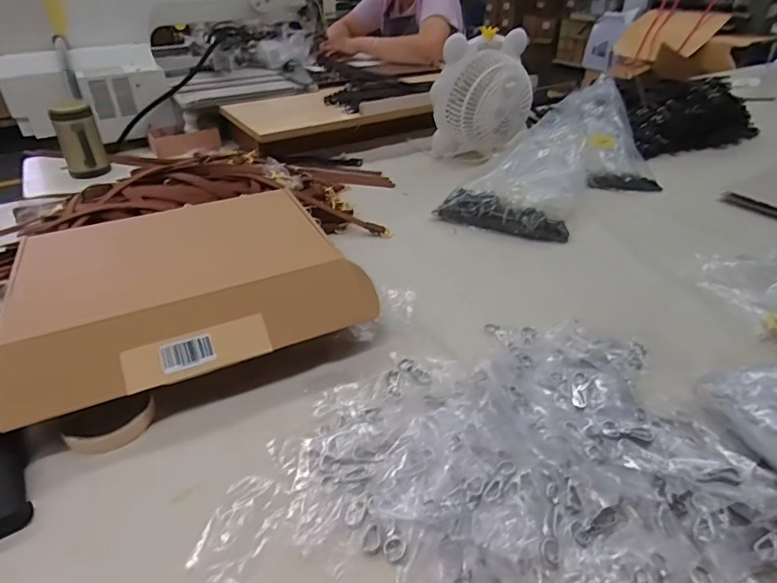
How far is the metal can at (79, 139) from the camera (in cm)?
110.9
